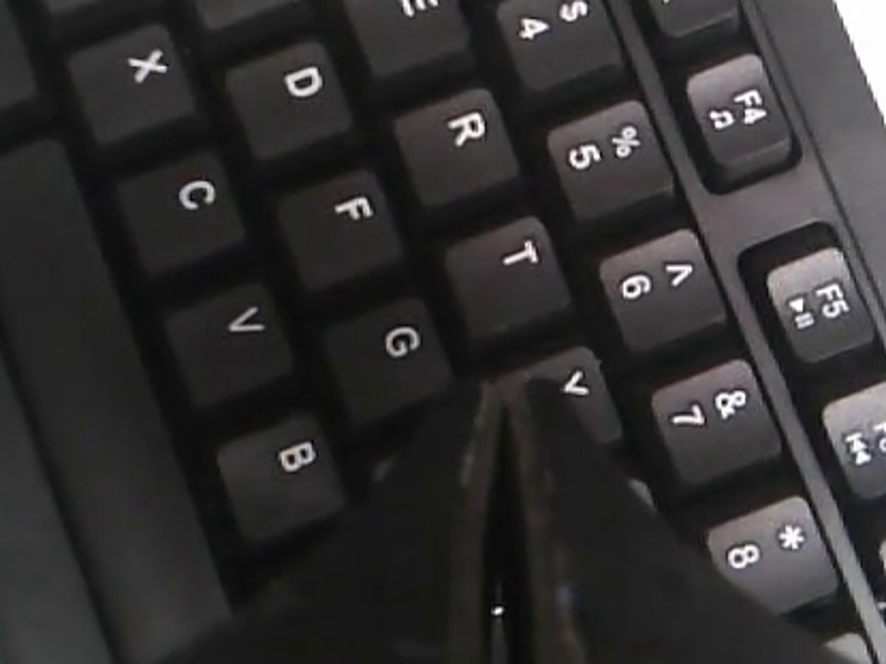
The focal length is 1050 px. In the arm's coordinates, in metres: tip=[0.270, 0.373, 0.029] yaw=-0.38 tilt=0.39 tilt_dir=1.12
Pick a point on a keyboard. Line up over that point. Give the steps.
Keyboard: pixel (270, 90)
Spot straight below the gripper: (491, 469)
Gap right in the image ≈ -0.032 m
Gap up in the image ≈ 0.052 m
Image right, in the arm's axes = (cos(yaw), sin(yaw)) = (cos(-0.38), sin(-0.38)) = (0.929, -0.371)
Image up, in the arm's axes = (-sin(yaw), cos(yaw)) = (0.371, 0.929)
Move = gap right * image right + gap up * image up = -0.032 * (0.929, -0.371) + 0.052 * (0.371, 0.929) = (-0.010, 0.060) m
Target = tip + move = (0.270, 0.373) + (-0.010, 0.060) = (0.260, 0.433) m
Distance to move = sqrt((-0.010)^2 + 0.060^2) = 0.061 m
Already lined up (within 0.02 m)? 0.061 >= 0.02, so no
